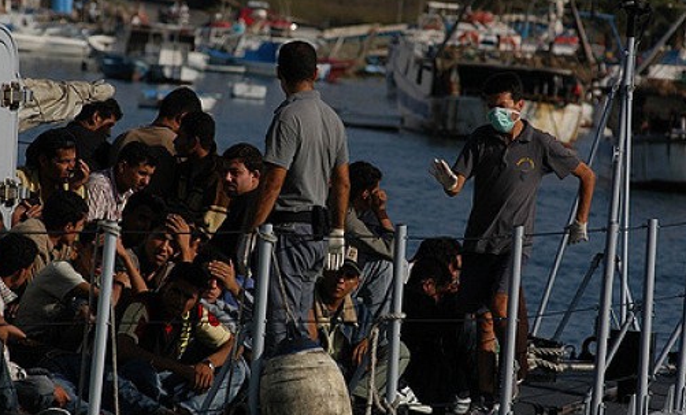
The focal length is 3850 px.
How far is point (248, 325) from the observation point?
17.0m

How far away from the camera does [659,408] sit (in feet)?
72.2

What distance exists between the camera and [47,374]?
17.1m

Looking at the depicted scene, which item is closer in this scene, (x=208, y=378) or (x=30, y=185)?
(x=208, y=378)

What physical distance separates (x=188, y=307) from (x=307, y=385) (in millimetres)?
1409

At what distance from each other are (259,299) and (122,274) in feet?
7.42

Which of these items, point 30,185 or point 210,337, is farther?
point 30,185

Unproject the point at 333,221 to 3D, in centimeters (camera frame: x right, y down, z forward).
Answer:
(-5, 6, 1807)

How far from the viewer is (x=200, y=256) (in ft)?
59.7

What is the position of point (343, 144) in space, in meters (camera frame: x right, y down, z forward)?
(0.00, -0.29, 17.92)

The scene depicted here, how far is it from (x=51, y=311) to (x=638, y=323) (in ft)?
18.3

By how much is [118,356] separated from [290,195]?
42.9 inches

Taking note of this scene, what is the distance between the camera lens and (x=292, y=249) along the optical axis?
17360 millimetres

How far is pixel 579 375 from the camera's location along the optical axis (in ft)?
77.0

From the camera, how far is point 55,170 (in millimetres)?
21337

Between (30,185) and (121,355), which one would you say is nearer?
(121,355)

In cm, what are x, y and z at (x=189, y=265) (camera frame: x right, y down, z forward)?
(-70, 26, 1749)

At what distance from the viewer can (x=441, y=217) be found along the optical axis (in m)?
74.5

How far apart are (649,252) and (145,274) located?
102 inches

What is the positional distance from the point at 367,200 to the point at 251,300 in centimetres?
259

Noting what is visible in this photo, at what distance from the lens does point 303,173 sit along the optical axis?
1753 cm
